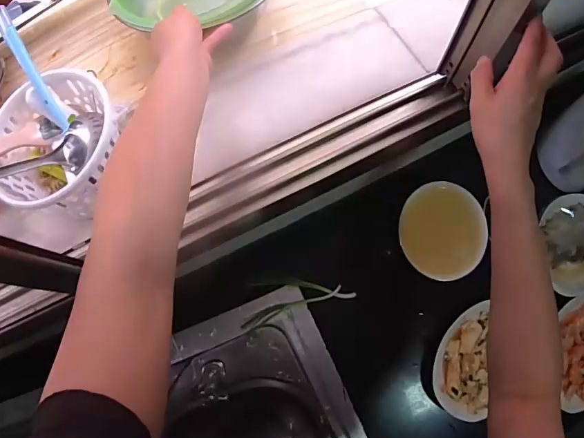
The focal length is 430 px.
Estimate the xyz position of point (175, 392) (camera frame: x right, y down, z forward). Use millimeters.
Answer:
(-185, 288, 641)

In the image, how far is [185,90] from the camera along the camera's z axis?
357mm

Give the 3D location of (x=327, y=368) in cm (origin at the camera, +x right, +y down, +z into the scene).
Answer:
(6.0, 23.1, 63.4)

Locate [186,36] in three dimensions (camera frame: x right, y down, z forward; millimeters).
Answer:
(-101, -185, 391)

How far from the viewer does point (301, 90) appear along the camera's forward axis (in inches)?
21.30

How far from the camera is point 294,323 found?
66.0cm

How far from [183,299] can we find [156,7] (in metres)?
0.468

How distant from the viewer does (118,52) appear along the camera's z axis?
0.593 meters

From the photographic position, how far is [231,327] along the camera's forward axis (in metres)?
0.660

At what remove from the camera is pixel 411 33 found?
585 millimetres

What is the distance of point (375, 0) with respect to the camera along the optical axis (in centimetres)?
60.5

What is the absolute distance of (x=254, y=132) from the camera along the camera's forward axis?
20.75 inches

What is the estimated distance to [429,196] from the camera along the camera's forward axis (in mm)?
569
